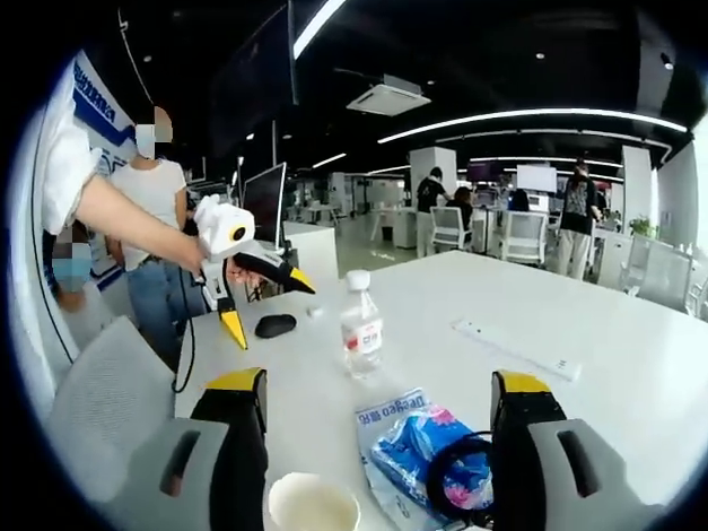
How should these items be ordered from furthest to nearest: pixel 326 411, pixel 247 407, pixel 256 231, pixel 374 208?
pixel 374 208, pixel 256 231, pixel 326 411, pixel 247 407

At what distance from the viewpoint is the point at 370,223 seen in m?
5.163

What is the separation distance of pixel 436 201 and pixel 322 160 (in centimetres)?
311.0

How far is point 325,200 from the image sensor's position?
5.296m

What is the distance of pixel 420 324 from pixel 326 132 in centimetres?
499.7

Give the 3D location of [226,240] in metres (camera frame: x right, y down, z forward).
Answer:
(-0.167, -0.033, 0.278)

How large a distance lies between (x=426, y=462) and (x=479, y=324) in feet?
1.175

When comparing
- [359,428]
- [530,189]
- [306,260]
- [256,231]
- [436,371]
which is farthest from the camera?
[530,189]

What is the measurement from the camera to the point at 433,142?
199.56 inches

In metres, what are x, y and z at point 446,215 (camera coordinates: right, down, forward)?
(1.183, -0.654, 2.855)

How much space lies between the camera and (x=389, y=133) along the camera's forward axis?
15.151ft

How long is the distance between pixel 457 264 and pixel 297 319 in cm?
65.5

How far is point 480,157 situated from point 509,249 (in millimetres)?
3643

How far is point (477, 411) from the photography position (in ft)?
0.810

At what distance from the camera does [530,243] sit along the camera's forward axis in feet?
6.566

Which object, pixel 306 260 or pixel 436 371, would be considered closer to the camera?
pixel 436 371

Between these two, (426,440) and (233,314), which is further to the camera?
(233,314)

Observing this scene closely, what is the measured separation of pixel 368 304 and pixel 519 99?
4211 millimetres

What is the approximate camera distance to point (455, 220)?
2796 mm

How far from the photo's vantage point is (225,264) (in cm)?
29.6

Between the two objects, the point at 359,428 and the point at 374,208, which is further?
the point at 374,208

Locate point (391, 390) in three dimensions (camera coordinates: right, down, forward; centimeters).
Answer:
(5.3, 18.7, 31.9)

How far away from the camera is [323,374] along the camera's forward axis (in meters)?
0.366
